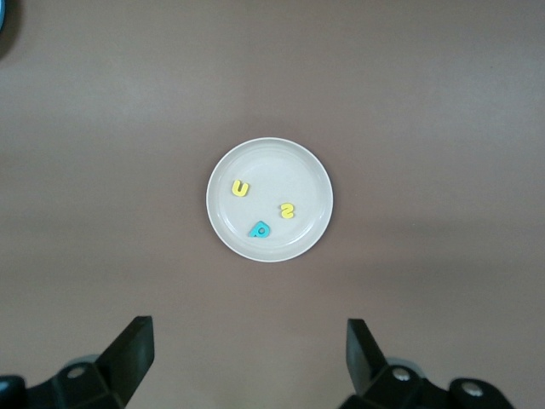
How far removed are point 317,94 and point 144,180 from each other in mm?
311

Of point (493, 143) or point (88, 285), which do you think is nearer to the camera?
point (493, 143)

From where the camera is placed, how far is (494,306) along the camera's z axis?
564 millimetres

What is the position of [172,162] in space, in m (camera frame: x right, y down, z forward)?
(-0.166, -0.071, 0.535)

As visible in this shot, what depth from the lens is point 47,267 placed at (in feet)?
1.882

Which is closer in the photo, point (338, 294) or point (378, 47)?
point (378, 47)

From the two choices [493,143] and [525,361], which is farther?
[525,361]

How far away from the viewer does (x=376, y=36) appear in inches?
19.42

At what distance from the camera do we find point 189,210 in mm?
549

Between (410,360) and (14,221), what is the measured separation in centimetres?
73.5

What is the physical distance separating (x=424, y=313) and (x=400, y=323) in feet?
0.145

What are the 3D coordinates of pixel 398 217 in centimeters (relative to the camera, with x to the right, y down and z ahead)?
(20.3, 2.0, 54.2)

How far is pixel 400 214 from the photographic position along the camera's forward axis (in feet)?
1.774

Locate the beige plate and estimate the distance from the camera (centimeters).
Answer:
(289, 166), 52.6 centimeters

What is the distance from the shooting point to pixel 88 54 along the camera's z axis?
50.8 cm

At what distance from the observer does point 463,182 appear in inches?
20.83

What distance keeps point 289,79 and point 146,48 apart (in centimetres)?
22.4

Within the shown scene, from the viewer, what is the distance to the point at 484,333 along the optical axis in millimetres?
574
